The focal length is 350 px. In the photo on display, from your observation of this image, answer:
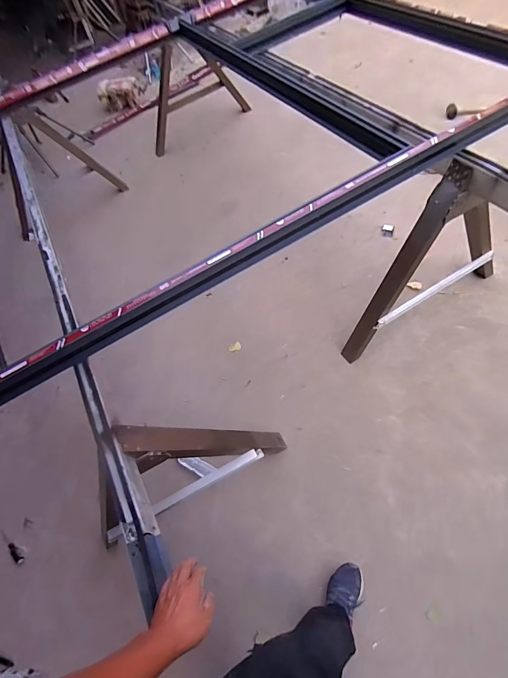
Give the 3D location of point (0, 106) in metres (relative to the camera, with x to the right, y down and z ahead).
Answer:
(-1.199, -1.072, 1.844)

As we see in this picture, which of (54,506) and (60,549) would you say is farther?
(54,506)

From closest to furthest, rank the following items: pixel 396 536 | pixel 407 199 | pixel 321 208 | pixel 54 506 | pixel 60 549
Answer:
pixel 321 208 → pixel 396 536 → pixel 60 549 → pixel 54 506 → pixel 407 199

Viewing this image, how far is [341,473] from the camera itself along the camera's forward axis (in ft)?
4.30

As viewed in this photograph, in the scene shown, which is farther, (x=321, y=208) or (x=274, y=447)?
(x=274, y=447)

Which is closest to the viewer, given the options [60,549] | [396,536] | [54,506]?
[396,536]

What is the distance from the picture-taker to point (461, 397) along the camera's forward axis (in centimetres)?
141.1

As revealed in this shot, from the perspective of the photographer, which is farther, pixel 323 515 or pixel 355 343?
pixel 355 343

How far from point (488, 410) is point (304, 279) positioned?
1026 mm

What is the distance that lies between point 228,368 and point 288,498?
668 mm

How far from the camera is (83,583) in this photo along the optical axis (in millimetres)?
1218

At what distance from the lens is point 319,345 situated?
5.444 ft

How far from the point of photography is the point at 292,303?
1.81 meters

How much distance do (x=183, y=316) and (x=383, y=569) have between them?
1382mm

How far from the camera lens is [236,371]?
1.68m

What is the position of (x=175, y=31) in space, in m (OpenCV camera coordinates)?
(-0.376, -1.455, 1.916)

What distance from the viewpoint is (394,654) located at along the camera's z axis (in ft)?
3.21

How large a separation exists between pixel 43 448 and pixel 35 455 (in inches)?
1.75

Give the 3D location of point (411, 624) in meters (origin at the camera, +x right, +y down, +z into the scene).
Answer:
(0.513, 0.931, 1.024)

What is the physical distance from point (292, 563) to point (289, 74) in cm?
190.6

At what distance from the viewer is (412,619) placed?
103.2 cm

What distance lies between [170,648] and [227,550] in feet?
2.59

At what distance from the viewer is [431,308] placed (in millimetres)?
1624
